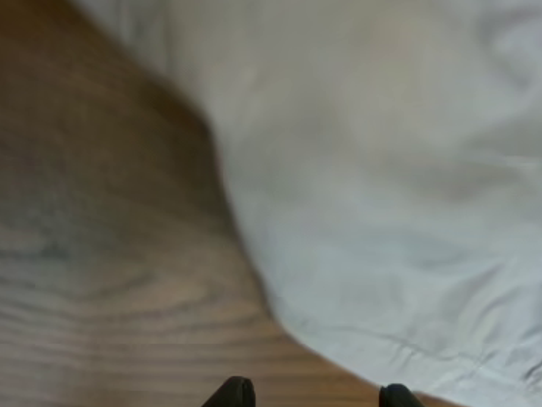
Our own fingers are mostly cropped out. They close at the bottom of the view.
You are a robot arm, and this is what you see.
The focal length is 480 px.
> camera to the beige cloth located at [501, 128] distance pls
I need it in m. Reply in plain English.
0.226 meters, roughly.
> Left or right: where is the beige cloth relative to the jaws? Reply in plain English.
Right.
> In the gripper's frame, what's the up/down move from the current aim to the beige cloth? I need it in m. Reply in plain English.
The beige cloth is 0.018 meters up.
